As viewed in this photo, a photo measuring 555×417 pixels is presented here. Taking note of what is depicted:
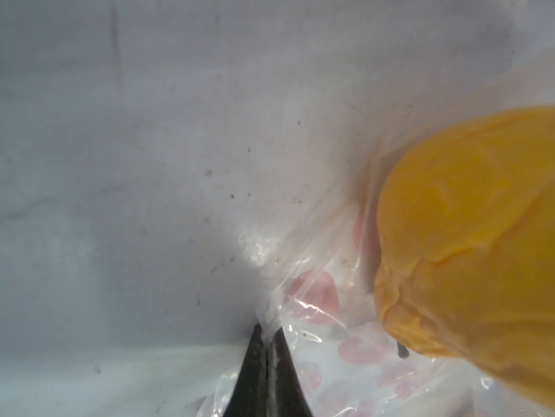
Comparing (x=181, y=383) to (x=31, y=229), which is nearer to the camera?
(x=31, y=229)

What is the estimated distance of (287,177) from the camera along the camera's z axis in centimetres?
7.1

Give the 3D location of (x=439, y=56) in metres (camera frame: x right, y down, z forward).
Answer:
(0.049, -0.043, 0.071)

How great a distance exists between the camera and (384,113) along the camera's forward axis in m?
0.072

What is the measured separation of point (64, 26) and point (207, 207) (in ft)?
0.146

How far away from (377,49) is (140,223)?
0.255 feet

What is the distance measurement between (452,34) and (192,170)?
8.4 centimetres

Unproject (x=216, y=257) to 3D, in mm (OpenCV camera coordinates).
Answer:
(-20, 15, 74)

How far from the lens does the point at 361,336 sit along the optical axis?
11.5 centimetres

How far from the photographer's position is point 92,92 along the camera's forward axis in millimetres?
47

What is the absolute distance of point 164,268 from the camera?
0.228ft

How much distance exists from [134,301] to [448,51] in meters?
0.119

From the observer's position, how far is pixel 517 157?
57mm

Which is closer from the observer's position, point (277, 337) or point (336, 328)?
point (277, 337)

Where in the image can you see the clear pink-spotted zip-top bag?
(317, 321)

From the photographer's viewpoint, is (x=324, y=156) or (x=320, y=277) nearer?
(x=324, y=156)

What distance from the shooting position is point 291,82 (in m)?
0.060

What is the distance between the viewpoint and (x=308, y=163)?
0.071 meters
